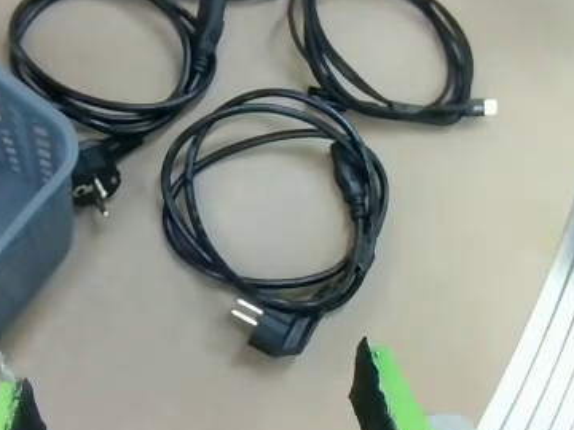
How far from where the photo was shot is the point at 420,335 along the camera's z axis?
1.325ft

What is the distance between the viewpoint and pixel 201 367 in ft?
1.17

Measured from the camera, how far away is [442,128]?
47.1 centimetres

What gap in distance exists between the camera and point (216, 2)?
16.22 inches

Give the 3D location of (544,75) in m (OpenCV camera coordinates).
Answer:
(0.261, -0.139, 0.532)

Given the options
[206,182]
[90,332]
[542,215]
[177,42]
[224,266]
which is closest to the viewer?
[90,332]

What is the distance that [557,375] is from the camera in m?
0.59

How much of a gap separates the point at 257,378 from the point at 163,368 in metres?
0.06

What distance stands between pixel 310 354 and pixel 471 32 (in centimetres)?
34.5

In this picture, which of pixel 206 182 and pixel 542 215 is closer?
pixel 206 182

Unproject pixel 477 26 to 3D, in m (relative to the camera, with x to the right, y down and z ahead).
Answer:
(0.190, -0.183, 0.529)

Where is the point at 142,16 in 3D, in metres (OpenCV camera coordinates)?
(-0.112, -0.160, 0.435)

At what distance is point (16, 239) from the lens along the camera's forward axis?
9.47 inches

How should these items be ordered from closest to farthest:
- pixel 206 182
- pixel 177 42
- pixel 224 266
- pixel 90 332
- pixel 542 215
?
pixel 90 332 < pixel 224 266 < pixel 206 182 < pixel 177 42 < pixel 542 215

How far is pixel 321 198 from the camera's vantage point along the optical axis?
1.375 feet

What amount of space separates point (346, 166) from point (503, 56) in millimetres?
232

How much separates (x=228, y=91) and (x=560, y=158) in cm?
31.0

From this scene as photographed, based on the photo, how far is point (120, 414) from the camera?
1.092 ft

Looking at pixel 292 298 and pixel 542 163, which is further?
pixel 542 163

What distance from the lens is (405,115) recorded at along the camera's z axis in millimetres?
447

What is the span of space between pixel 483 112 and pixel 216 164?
0.766ft

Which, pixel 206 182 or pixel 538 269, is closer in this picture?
pixel 206 182

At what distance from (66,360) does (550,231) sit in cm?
39.8
